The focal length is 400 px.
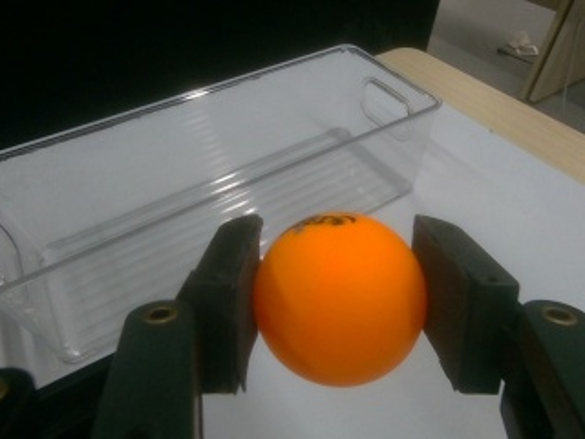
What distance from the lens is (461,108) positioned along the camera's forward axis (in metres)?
0.401

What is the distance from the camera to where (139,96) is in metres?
1.051

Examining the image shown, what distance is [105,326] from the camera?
0.224 m

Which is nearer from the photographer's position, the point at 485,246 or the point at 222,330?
the point at 222,330

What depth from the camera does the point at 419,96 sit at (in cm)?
25.5

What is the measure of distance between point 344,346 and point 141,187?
0.239 metres

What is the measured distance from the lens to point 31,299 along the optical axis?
172 millimetres

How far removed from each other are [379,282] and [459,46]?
6.974 ft

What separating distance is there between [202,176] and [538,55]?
1.610 metres

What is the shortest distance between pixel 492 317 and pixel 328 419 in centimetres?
14.9

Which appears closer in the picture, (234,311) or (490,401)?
(234,311)

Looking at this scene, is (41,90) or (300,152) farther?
(41,90)

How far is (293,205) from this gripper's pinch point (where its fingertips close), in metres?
0.122

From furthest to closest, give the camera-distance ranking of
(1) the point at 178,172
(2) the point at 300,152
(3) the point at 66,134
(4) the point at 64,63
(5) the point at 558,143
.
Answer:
(4) the point at 64,63, (5) the point at 558,143, (2) the point at 300,152, (1) the point at 178,172, (3) the point at 66,134

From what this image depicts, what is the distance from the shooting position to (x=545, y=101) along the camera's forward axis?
1549 mm

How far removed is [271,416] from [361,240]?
15.0cm

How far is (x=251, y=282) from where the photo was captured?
0.269ft

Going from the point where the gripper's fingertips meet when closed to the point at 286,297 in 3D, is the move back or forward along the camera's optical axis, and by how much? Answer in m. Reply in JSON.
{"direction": "back", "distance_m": 0.037}

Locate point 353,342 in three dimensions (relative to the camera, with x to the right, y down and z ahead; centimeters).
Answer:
(1.1, 2.3, 7.3)

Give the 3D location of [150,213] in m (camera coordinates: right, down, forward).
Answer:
(-0.100, -0.005, 0.284)

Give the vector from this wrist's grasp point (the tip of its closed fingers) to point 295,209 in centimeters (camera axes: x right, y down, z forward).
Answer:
(-0.9, -1.2, 12.5)

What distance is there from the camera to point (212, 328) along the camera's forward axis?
70mm

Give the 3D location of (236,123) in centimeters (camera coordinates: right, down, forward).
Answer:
(-4.0, -6.9, 28.6)

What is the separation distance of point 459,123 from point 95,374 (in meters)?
0.356

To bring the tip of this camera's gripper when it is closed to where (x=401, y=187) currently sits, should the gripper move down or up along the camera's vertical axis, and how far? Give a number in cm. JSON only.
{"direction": "up", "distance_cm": 3.0}

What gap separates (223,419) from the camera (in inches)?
7.62

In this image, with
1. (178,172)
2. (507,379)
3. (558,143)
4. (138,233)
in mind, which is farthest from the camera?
(558,143)
